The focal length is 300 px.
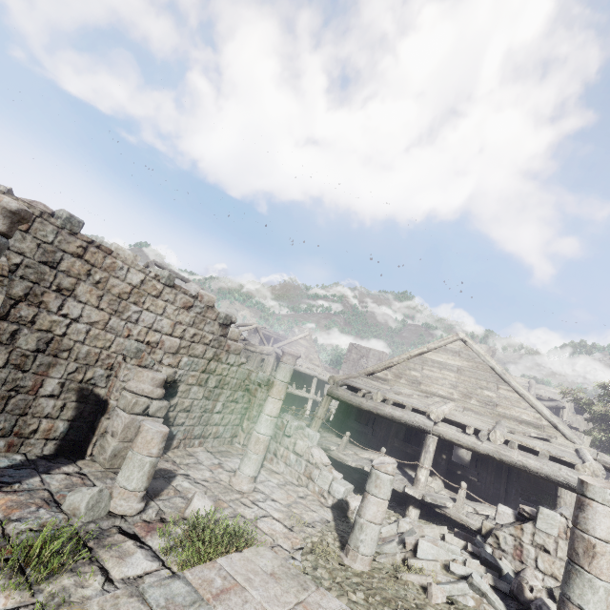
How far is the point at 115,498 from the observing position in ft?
17.8

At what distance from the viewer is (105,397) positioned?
24.2 ft

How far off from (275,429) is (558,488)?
9678mm

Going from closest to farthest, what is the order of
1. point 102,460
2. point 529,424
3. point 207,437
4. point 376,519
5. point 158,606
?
1. point 158,606
2. point 376,519
3. point 102,460
4. point 207,437
5. point 529,424

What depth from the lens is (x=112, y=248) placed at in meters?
7.19

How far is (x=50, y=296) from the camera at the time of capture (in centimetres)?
629

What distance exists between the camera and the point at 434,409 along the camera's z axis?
1087 cm

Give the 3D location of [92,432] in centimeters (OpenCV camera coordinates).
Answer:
(-497, 298, 714)

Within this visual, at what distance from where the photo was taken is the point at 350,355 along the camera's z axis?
47.2 m

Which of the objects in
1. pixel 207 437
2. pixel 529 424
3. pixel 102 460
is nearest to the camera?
pixel 102 460

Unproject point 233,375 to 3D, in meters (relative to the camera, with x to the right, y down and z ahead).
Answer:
(-2.52, 2.49, 10.82)

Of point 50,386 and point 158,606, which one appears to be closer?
point 158,606

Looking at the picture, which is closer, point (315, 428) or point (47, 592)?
point (47, 592)

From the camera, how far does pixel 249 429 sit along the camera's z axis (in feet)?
37.9

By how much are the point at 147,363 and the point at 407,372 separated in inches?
441

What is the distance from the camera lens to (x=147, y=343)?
26.5ft

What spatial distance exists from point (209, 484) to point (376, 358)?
1561 inches

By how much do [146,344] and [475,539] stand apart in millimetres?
9642

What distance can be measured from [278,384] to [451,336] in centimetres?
895

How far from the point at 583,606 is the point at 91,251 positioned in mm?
10806

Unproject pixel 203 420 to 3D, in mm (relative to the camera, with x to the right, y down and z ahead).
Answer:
(-3336, 3806, 10023)

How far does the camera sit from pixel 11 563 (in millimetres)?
3391

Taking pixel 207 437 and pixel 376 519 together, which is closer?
pixel 376 519
